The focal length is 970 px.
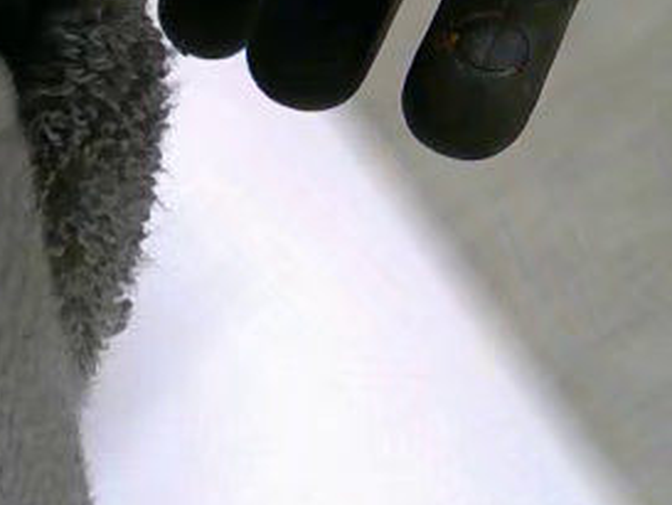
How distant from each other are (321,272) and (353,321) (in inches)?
1.11

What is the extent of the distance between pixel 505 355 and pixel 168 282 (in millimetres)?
289

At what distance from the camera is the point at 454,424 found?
1.688 feet

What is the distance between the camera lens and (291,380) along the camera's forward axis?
419 mm

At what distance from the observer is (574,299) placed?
0.598 meters

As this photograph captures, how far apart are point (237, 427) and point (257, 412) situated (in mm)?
15

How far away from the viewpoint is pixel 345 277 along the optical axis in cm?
50.8

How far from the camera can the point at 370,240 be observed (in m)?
0.558

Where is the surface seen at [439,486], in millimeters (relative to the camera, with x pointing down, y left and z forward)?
(105, -45, 471)

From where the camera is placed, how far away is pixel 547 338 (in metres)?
0.610

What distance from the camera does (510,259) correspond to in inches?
23.84

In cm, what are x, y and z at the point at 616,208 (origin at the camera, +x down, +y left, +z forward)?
(-2.7, -15.4, 57.5)

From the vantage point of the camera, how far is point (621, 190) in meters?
0.571

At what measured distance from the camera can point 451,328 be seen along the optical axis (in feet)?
1.895

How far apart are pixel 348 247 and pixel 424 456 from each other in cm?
11.6

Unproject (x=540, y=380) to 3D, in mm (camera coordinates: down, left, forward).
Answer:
(74, -118, 619)
